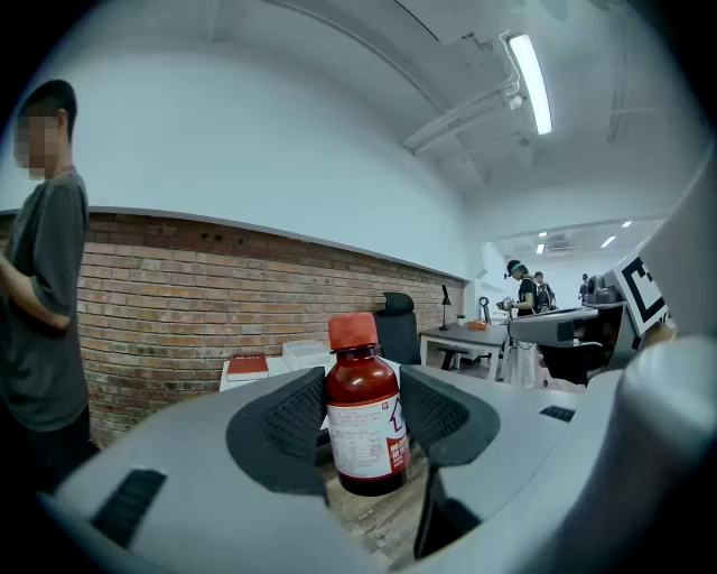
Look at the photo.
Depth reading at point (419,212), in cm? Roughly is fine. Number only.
150
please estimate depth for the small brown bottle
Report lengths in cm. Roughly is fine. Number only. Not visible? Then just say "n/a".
8
